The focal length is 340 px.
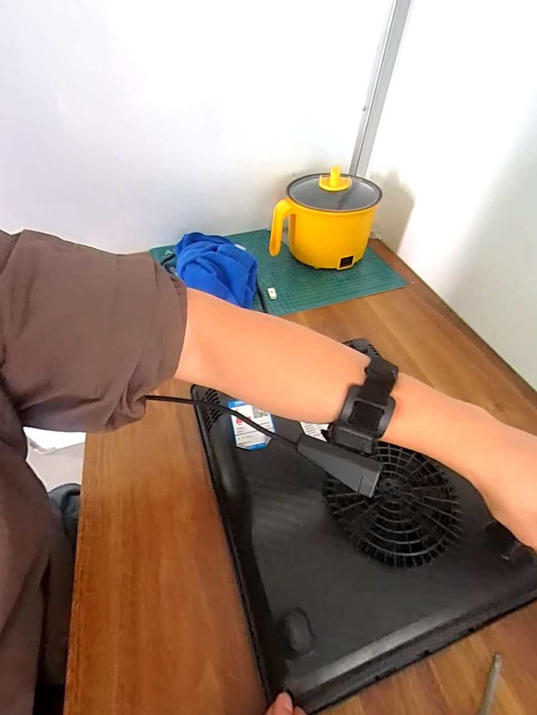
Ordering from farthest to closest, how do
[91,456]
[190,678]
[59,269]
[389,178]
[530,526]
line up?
1. [389,178]
2. [91,456]
3. [190,678]
4. [530,526]
5. [59,269]

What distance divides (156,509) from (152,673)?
0.435 feet

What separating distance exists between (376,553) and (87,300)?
307mm

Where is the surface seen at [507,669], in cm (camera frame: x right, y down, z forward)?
(19.6, 25.6, 28.2)

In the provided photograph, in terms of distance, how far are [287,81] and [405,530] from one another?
458 mm

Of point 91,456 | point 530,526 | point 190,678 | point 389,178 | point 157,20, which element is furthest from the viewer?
point 389,178

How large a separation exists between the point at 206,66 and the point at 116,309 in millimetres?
419

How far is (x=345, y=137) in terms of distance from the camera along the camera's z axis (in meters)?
0.50

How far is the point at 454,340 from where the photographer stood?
55.6 centimetres

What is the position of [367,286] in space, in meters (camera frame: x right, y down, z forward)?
(0.182, -0.131, 0.630)

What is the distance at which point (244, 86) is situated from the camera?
0.41 m

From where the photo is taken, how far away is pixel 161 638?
0.963 feet

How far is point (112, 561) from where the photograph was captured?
0.33 meters

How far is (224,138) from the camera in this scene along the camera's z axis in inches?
21.81

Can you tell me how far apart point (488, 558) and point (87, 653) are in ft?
1.15

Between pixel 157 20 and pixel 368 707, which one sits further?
pixel 157 20

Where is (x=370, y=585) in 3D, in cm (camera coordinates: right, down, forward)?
(8.6, 19.2, 28.9)

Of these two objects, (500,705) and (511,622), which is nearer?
(500,705)

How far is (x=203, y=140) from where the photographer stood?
0.59m

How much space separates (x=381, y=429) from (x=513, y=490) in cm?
9.5

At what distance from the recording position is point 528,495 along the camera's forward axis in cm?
23.4

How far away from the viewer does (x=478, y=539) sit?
309 millimetres

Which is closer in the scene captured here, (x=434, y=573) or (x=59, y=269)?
(x=59, y=269)
